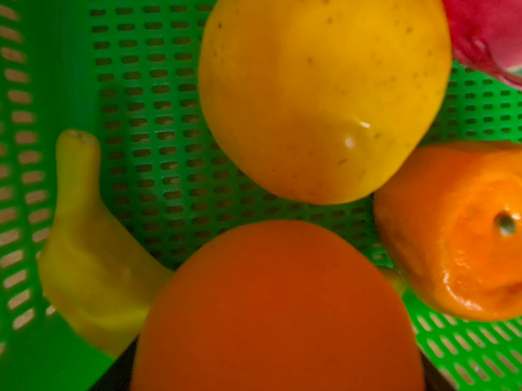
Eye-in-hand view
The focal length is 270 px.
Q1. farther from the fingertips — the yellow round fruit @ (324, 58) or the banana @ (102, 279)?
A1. the yellow round fruit

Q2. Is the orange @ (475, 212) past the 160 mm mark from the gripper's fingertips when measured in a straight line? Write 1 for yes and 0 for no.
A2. 0

